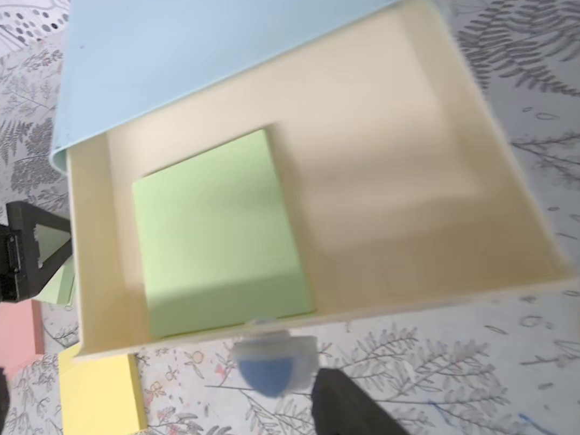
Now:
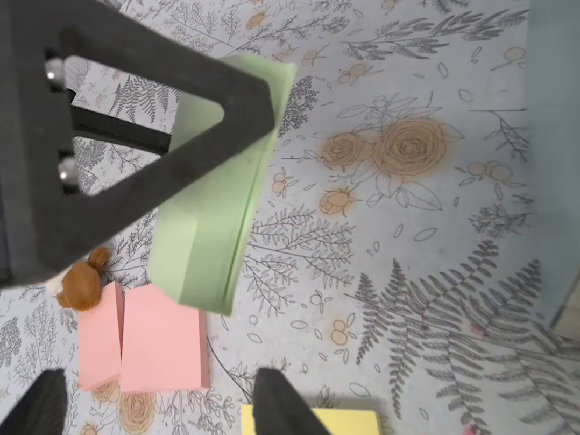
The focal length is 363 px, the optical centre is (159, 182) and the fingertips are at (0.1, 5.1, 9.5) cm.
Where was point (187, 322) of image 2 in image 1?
[25, 313]
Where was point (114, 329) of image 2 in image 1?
out of view
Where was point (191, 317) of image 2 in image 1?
[27, 308]
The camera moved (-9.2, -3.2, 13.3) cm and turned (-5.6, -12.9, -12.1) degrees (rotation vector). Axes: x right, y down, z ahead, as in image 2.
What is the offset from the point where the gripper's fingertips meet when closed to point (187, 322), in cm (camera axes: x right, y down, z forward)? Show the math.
Match in image 1: (25, 313)
Lens distortion: small
With the camera's turn undone = (25, 313) rotated by (5.6, 12.9, 12.1) degrees = (95, 248)
Disparity in x = 95 - 187 = -92 px
Pixels from centre = 95 - 159 = -64 px
Depth = (focal length * move right - pixels from centre * move ahead) / disparity = (363 * (-9.2) - (-64) * 13.3) / (-92) = (-3339.6 - (-851.2)) / (-92) = -2488.4 / (-92) = 27.0 cm
Right of the camera: about 2.1 cm
Down from the camera: about 9.8 cm
Offset = (right, down, depth) - fingertips = (2.1, 9.8, 27.0) - (0.1, 5.1, 9.5) = (2.0, 4.7, 17.5) cm
Would closing now pinch that exact spot? no
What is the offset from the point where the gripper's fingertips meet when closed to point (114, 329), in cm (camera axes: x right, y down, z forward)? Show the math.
Match in image 1: out of view, so can't triangulate
Estimated depth: about 32.3 cm
Right of the camera: about -4.0 cm
Down from the camera: about 12.2 cm
Offset = (right, down, depth) - fingertips = (-4.0, 12.2, 32.3) - (0.1, 5.1, 9.5) = (-4.1, 7.1, 22.8) cm
Would closing now pinch that exact spot? no
